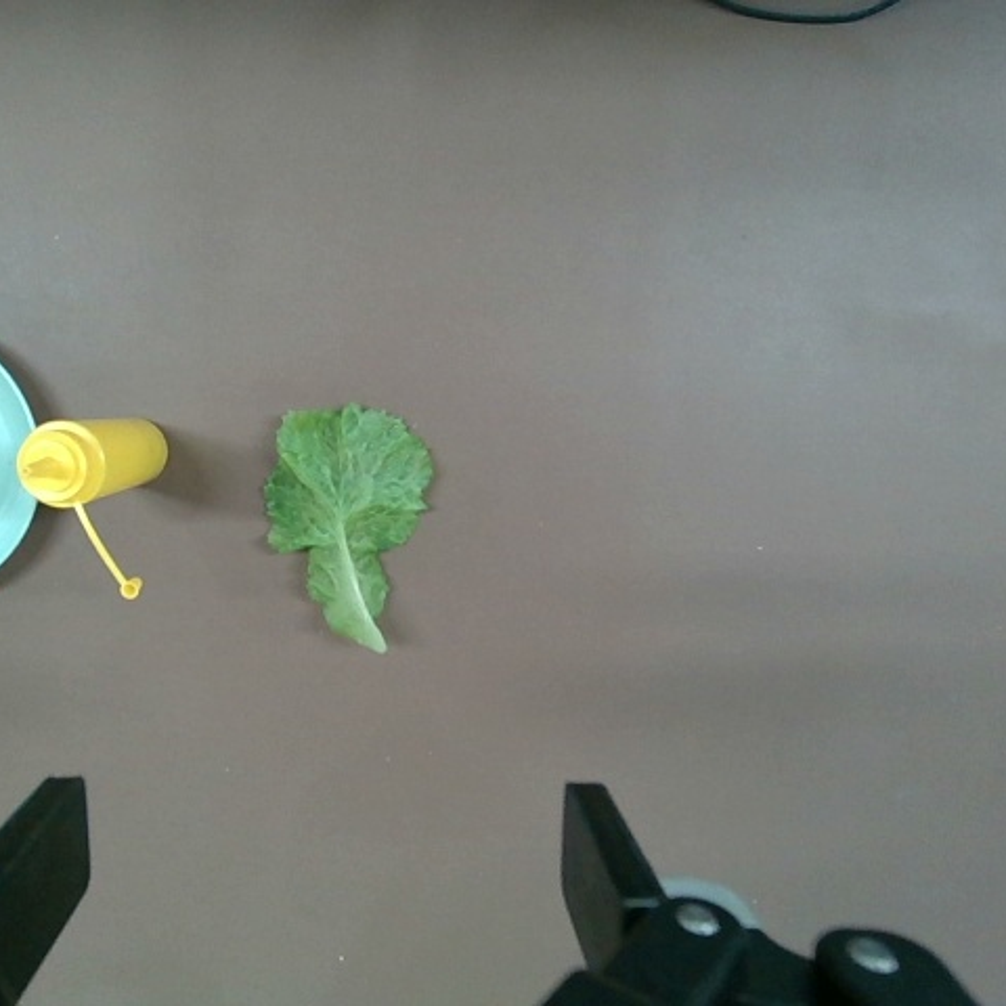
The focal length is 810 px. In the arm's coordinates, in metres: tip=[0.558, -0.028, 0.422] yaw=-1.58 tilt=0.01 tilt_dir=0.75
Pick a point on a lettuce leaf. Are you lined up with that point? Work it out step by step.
Lettuce leaf: at (351, 476)
Going straight down, the gripper lands at: (369, 527)
Error right in the image ≈ -0.012 m
Error up in the image ≈ 0.037 m
Image right, in the arm's axes = (cos(yaw), sin(yaw)) = (cos(-1.58), sin(-1.58)) = (-0.009, -1.000)
Image up, in the arm's axes = (-sin(yaw), cos(yaw)) = (1.000, -0.009)
Move = error right × image right + error up × image up = -0.012 × (-0.009, -1.000) + 0.037 × (1.000, -0.009) = (0.037, 0.012) m
Goal = tip + move = (0.558, -0.028) + (0.037, 0.012) = (0.595, -0.016) m
Distance to move = √(0.037² + 0.012²) = 0.039 m
Lined up (within 0.02 m)? 0.039 ≥ 0.02, so no
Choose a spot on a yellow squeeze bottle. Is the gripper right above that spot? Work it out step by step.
Yellow squeeze bottle: at (76, 462)
Going straight down, the gripper lands at: (369, 527)
Error right in the image ≈ -0.153 m
Error up in the image ≈ 0.056 m
Image right, in the arm's axes = (cos(yaw), sin(yaw)) = (cos(-1.58), sin(-1.58)) = (-0.009, -1.000)
Image up, in the arm's axes = (-sin(yaw), cos(yaw)) = (1.000, -0.009)
Move = error right × image right + error up × image up = -0.153 × (-0.009, -1.000) + 0.056 × (1.000, -0.009) = (0.057, 0.152) m
Goal = tip + move = (0.558, -0.028) + (0.057, 0.152) = (0.615, 0.124) m
Distance to move = √(0.057² + 0.152²) = 0.162 m
Lined up (within 0.02 m)? 0.162 ≥ 0.02, so no
